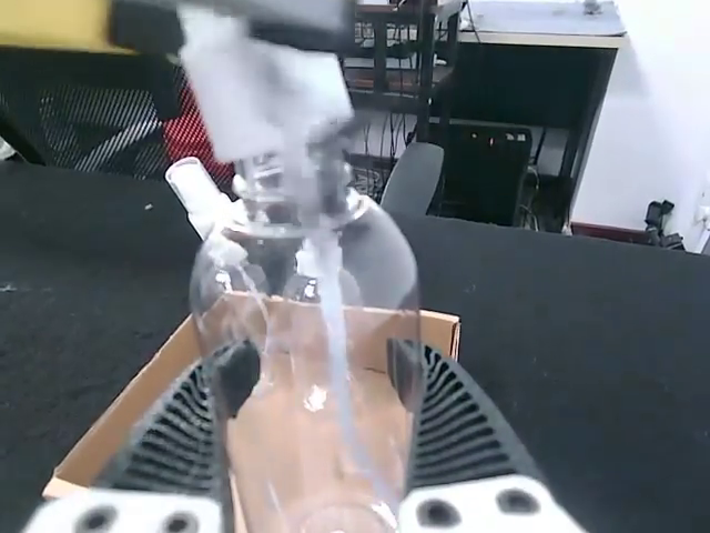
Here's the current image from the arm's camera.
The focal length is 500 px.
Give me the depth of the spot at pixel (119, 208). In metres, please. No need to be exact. Approximately 0.48 metres.
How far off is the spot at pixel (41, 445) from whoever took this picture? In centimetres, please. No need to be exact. Approximately 28 centimetres.
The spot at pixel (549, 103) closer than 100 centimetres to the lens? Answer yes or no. No.
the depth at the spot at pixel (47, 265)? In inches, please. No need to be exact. Approximately 16 inches.
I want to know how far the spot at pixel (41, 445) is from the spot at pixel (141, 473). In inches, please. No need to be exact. Approximately 10 inches.
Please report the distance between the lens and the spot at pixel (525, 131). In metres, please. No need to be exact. Approximately 1.59 metres.
